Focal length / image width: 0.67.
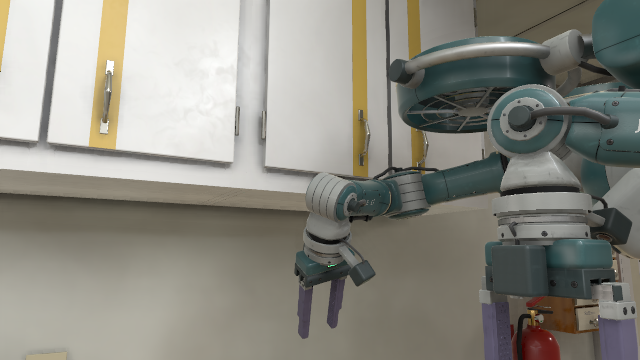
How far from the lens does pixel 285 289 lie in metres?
1.154

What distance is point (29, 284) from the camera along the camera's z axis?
88.7 cm

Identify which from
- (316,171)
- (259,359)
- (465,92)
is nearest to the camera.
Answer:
(465,92)

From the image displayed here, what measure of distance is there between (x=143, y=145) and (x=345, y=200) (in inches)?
14.27

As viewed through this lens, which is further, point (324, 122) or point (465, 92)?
point (324, 122)

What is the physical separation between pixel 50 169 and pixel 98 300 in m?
0.402

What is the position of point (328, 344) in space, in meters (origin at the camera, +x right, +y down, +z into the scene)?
(0.023, 0.451, 1.191)

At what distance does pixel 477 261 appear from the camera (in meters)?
1.512

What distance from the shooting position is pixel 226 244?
1.095 m

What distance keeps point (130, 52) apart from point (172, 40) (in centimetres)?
7.6

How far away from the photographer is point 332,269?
0.635m

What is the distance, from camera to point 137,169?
72.0cm

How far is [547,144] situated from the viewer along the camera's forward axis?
12.55 inches

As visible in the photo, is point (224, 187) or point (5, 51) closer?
point (5, 51)

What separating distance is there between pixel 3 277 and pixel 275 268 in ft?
1.929

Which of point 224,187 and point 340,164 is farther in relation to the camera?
point 340,164

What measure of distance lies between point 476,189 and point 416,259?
71.7cm

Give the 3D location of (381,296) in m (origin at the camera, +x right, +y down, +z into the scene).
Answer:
(0.184, 0.348, 1.298)

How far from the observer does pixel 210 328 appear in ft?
3.435

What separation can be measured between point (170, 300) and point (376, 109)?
25.45 inches

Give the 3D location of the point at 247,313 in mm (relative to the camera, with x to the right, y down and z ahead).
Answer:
(-183, 337, 1096)

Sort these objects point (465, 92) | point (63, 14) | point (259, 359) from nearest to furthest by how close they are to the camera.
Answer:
point (465, 92) < point (63, 14) < point (259, 359)

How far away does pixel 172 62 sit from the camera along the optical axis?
2.484ft
